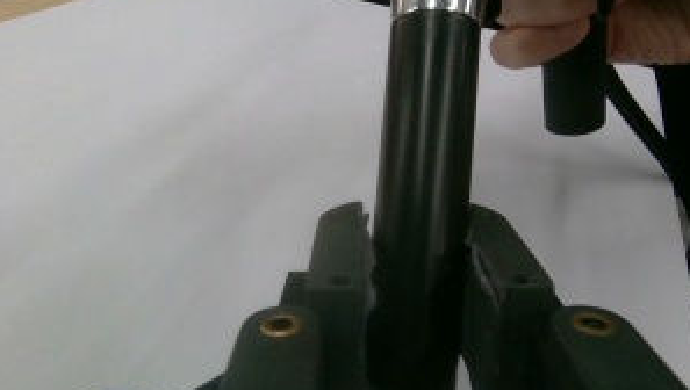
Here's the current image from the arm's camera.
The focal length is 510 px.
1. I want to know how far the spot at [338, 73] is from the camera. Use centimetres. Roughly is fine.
The range from the camera to the spot at [338, 73] is 39 centimeters.
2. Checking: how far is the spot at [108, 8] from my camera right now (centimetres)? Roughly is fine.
The camera depth at the spot at [108, 8] is 45 centimeters.
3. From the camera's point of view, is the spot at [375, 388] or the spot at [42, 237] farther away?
Of the pair the spot at [42, 237] and the spot at [375, 388], the one farther out is the spot at [42, 237].
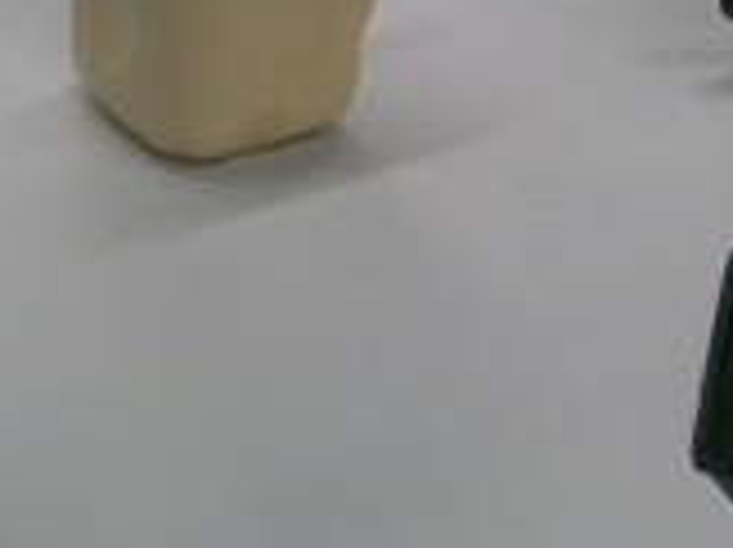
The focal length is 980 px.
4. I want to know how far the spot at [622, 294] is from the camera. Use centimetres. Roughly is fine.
The range from the camera to the spot at [622, 294] is 30 centimeters.
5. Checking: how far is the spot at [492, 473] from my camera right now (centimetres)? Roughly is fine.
The camera depth at the spot at [492, 473] is 23 centimeters.
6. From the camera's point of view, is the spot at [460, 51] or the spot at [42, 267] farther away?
Of the pair the spot at [42, 267] and the spot at [460, 51], the one farther out is the spot at [460, 51].
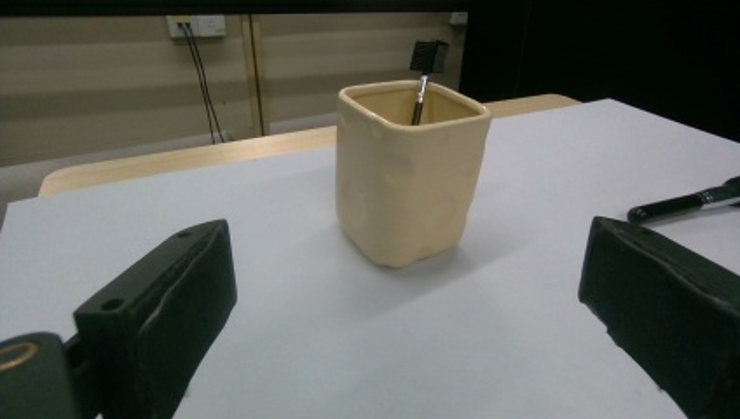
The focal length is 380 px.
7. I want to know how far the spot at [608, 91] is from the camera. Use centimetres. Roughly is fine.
The range from the camera to the spot at [608, 91] is 115 centimeters.
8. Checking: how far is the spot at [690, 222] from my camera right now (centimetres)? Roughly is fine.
The camera depth at the spot at [690, 222] is 34 centimeters.
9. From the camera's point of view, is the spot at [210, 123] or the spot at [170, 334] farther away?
Of the pair the spot at [170, 334] and the spot at [210, 123], the one farther out is the spot at [210, 123].
